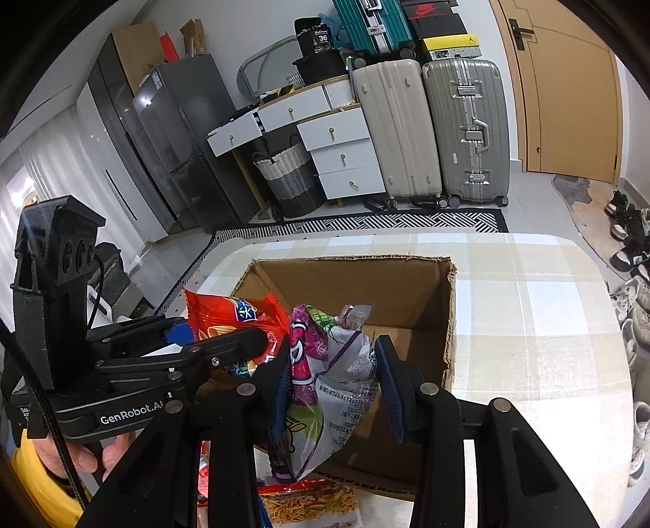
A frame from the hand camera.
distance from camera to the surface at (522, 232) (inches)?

36.7 in.

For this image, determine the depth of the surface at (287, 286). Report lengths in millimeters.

268 mm.

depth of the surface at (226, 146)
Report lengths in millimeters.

1346 mm.

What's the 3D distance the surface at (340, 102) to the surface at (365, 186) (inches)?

20.3 in.

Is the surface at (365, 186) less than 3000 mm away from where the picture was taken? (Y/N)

Y.

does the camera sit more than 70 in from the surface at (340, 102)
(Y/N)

N.

